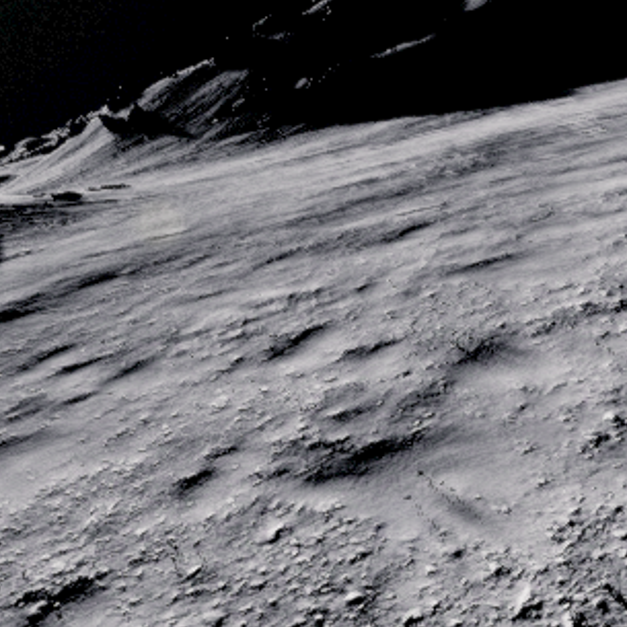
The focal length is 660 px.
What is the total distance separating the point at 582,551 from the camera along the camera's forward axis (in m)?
3.46

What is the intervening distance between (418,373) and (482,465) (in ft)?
5.22

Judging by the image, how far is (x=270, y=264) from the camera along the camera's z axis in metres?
11.0

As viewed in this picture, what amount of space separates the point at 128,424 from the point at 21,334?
542cm

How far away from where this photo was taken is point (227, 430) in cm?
571

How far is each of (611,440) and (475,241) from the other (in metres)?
5.39

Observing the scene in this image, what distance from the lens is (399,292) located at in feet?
26.1

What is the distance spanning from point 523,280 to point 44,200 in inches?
993

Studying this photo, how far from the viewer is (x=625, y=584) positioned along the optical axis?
10.5 ft

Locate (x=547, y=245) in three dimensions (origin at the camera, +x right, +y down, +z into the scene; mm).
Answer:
(2823, -797, 8357)

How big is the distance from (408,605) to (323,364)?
3341mm

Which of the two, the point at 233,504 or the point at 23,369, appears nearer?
the point at 233,504

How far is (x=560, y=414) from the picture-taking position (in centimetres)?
474

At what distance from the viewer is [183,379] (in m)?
7.08

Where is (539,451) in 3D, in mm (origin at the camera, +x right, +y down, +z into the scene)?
(1460, 916, 4381)

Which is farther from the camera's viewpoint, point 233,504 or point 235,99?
point 235,99

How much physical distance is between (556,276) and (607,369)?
2232 mm

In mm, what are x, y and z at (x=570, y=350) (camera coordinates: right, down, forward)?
(2095, 327, 5603)

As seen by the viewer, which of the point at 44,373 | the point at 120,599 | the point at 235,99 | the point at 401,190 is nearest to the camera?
the point at 120,599

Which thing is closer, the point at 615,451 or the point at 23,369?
the point at 615,451

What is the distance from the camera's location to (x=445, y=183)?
1462cm

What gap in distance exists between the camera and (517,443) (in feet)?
14.9

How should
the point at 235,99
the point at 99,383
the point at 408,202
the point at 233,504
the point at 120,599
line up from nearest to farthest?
the point at 120,599 < the point at 233,504 < the point at 99,383 < the point at 408,202 < the point at 235,99
